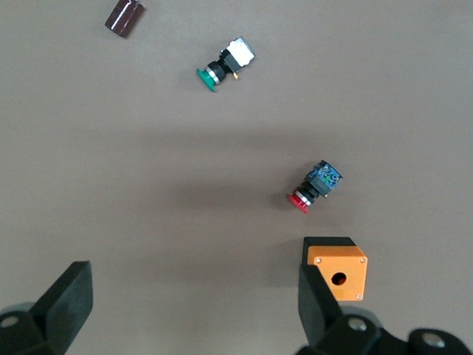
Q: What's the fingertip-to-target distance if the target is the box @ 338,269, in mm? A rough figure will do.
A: 401 mm.
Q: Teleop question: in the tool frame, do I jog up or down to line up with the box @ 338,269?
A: Down.
